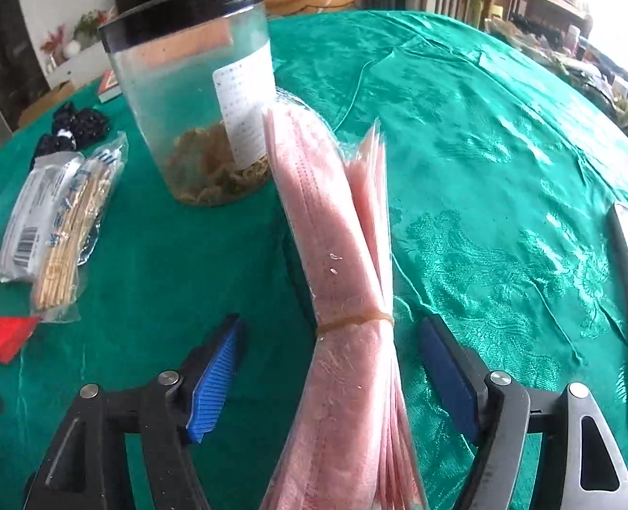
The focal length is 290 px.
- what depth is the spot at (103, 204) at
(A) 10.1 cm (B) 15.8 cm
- B
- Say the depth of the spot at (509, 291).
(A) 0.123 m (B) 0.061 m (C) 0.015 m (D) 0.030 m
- A
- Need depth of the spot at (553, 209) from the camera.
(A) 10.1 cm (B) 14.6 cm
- B
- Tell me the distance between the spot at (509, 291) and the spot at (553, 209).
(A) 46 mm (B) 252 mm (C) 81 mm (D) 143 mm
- C
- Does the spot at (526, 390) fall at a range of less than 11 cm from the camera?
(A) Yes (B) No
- A
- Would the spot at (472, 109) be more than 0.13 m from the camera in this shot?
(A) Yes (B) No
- A
